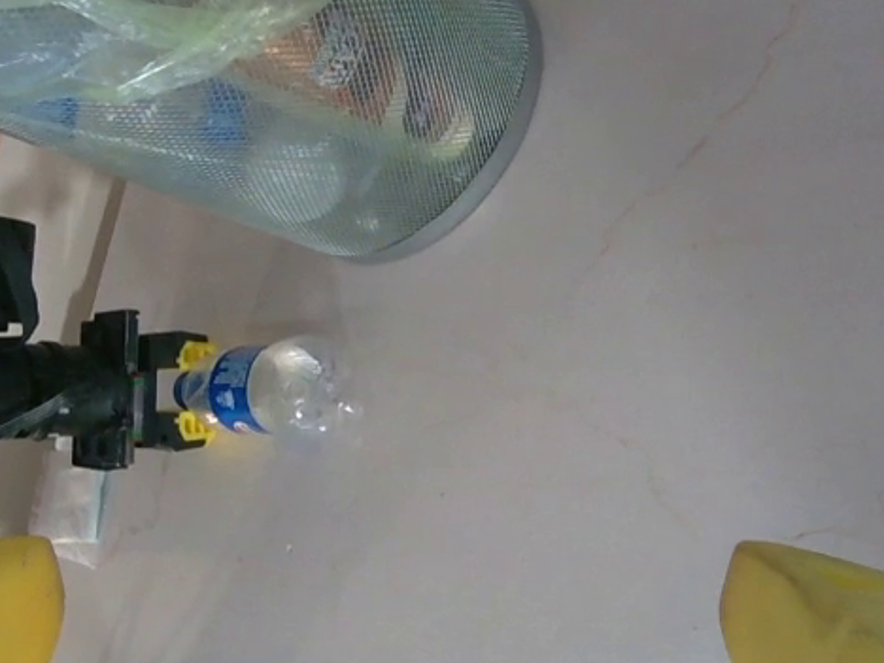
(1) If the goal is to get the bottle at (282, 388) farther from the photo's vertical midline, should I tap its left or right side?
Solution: Right
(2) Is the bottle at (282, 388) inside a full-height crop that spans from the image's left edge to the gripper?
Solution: Yes
